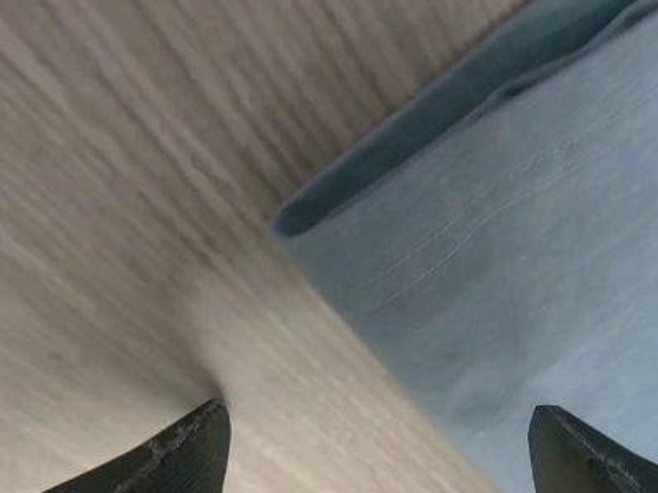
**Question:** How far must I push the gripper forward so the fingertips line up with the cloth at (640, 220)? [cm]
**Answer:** Close to 3.9cm.

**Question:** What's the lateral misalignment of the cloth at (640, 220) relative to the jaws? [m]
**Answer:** About 0.062m right.

